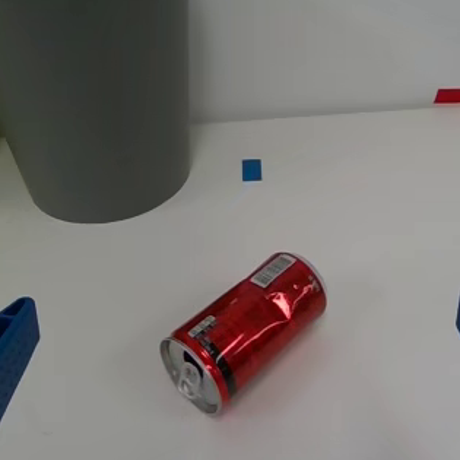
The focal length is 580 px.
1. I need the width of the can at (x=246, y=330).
Approximately 0.049 m
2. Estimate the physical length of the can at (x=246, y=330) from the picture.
Approximately 0.113 m
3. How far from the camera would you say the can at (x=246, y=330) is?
Approximately 0.339 m
